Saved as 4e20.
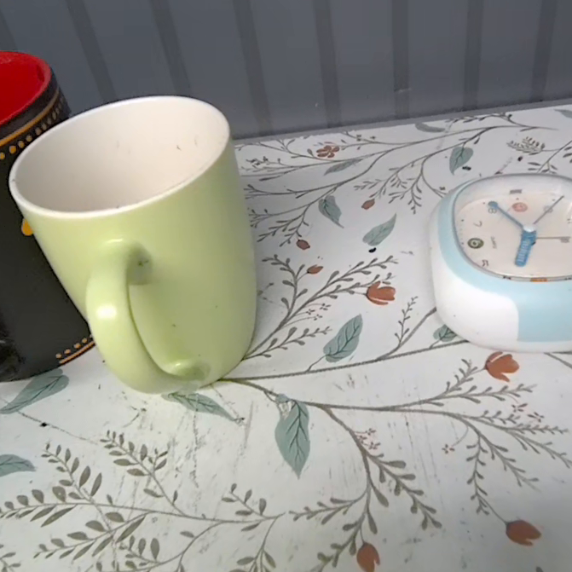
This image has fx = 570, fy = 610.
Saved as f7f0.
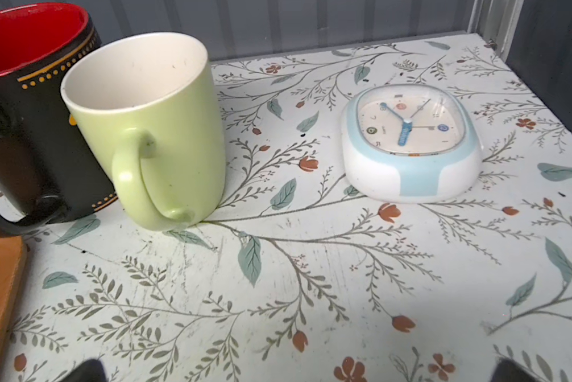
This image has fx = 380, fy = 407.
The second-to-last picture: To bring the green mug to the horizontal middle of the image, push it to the right.
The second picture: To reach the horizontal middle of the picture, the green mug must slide right.
